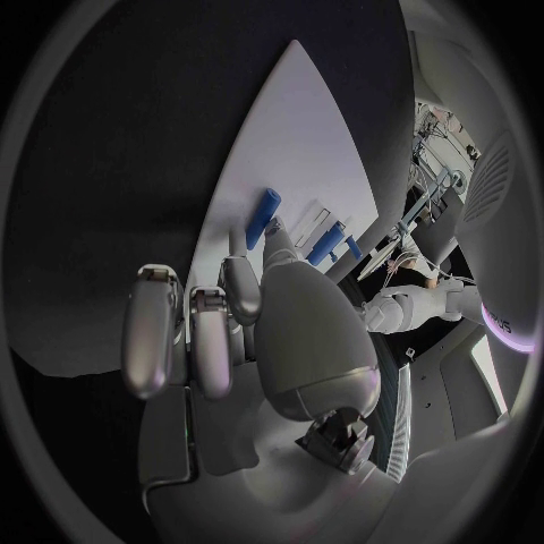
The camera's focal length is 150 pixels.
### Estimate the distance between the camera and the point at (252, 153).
0.093 m

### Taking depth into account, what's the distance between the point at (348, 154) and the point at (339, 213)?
0.086 m

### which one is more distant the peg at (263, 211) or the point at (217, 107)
the peg at (263, 211)

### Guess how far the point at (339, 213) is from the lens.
0.209 m

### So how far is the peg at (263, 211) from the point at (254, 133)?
0.051 m

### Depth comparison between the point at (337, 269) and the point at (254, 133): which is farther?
the point at (337, 269)

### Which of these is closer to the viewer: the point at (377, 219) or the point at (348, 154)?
the point at (348, 154)

